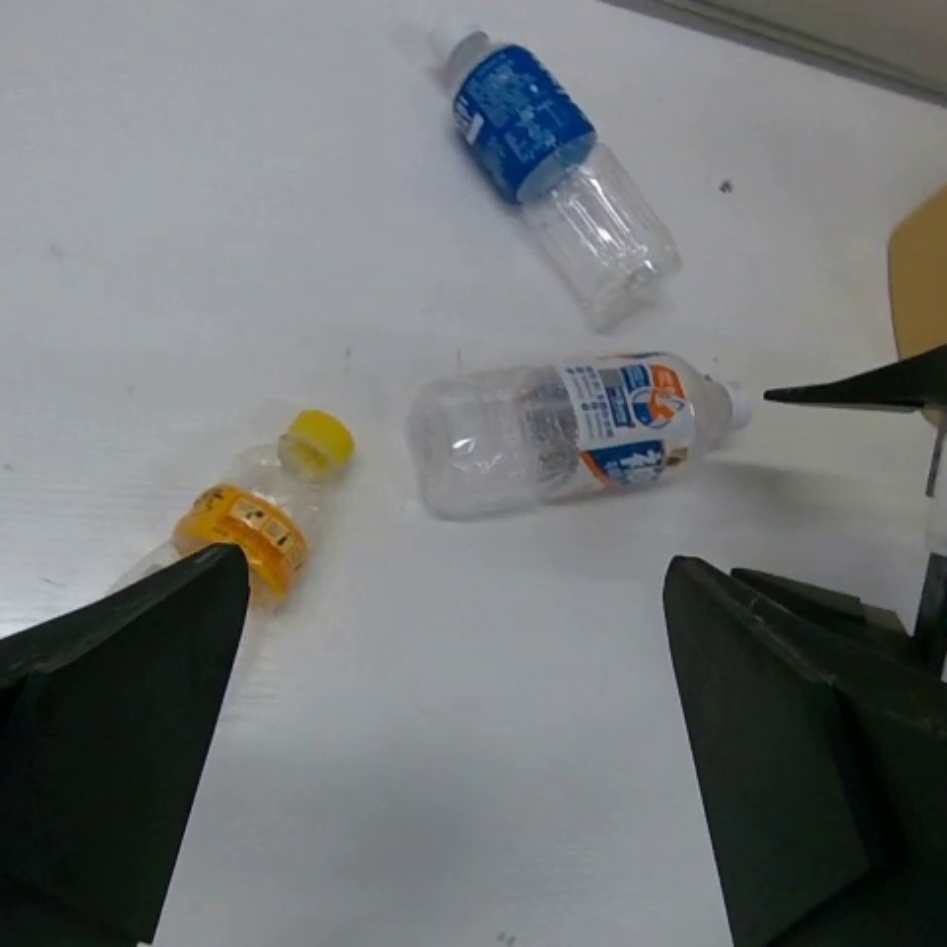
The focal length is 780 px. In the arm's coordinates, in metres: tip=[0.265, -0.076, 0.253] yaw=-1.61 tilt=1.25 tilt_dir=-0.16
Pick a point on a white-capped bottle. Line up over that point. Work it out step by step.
White-capped bottle: pixel (529, 137)
Going straight down, the gripper lands at: (296, 679)
Gap right in the image ≈ 0.096 m
Gap up in the image ≈ 0.298 m
Image right, in the arm's axes = (cos(yaw), sin(yaw)) = (cos(-1.61), sin(-1.61)) = (-0.039, -0.999)
Image up, in the arm's axes = (-sin(yaw), cos(yaw)) = (0.999, -0.039)
Move = gap right × image right + gap up × image up = 0.096 × (-0.039, -0.999) + 0.298 × (0.999, -0.039) = (0.294, -0.108) m
Goal = tip + move = (0.265, -0.076) + (0.294, -0.108) = (0.559, -0.184) m
Distance to move = √(0.294² + (-0.108)²) = 0.313 m
Already lined up (within 0.02 m)? 0.313 ≥ 0.02, so no
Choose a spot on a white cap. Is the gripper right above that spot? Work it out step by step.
White cap: pixel (450, 34)
Going straight down, the gripper lands at: (296, 679)
Gap right in the image ≈ 0.052 m
Gap up in the image ≈ 0.379 m
Image right, in the arm's axes = (cos(yaw), sin(yaw)) = (cos(-1.61), sin(-1.61)) = (-0.039, -0.999)
Image up, in the arm's axes = (-sin(yaw), cos(yaw)) = (0.999, -0.039)
Move = gap right × image right + gap up × image up = 0.052 × (-0.039, -0.999) + 0.379 × (0.999, -0.039) = (0.377, -0.067) m
Goal = tip + move = (0.265, -0.076) + (0.377, -0.067) = (0.642, -0.143) m
Distance to move = √(0.377² + (-0.067)²) = 0.383 m
Lined up (within 0.02 m)? 0.383 ≥ 0.02, so no
